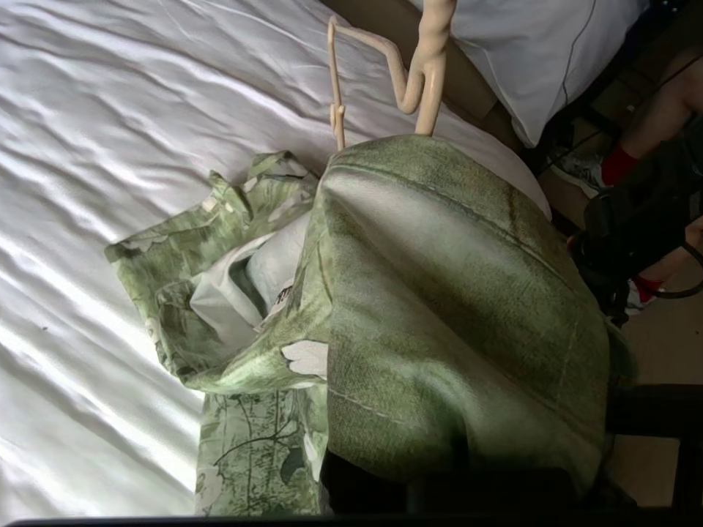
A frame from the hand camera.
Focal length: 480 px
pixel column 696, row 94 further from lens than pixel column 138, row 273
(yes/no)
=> Yes
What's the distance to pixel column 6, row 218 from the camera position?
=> Approx. 47.3 cm
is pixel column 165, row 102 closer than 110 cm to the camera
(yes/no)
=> Yes
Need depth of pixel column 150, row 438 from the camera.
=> Approx. 42.1 cm
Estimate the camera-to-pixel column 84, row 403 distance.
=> Approx. 41.7 cm
